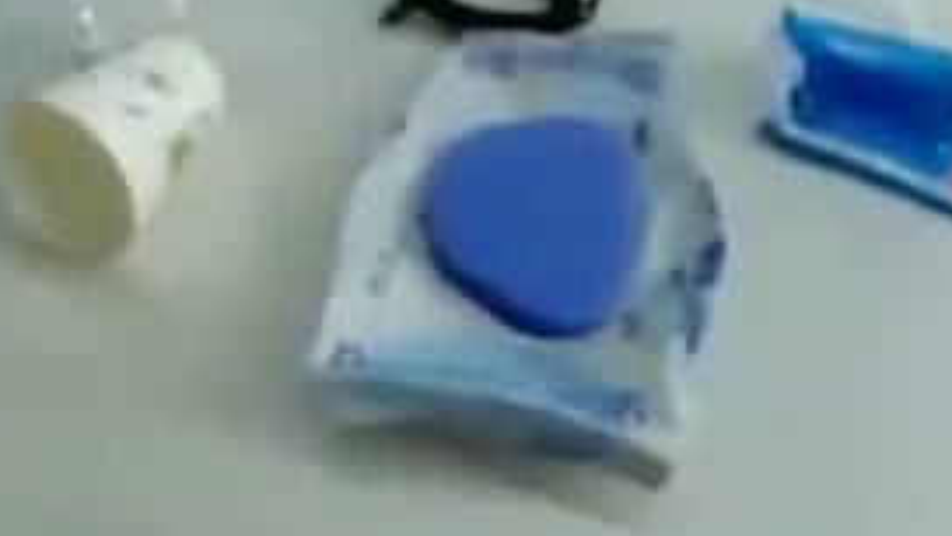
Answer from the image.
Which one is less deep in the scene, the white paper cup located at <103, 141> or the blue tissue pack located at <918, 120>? The white paper cup is closer to the camera.
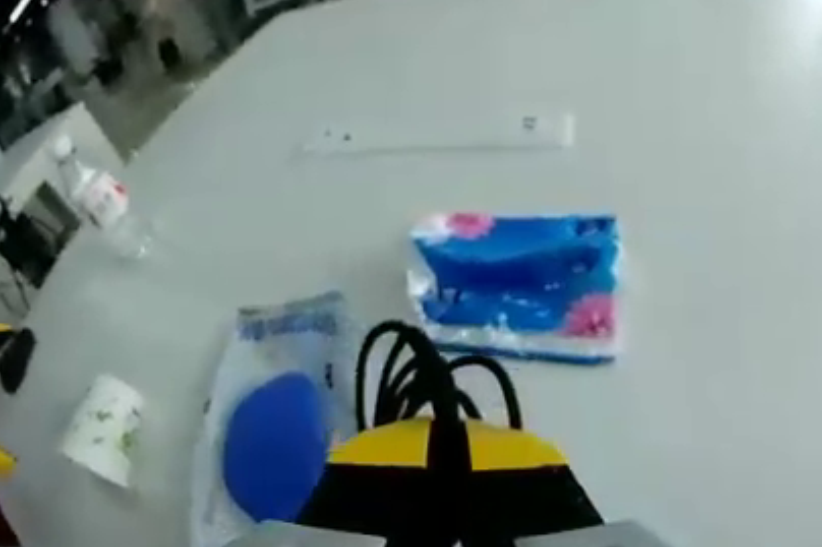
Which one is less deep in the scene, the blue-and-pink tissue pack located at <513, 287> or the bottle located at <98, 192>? The blue-and-pink tissue pack is closer to the camera.
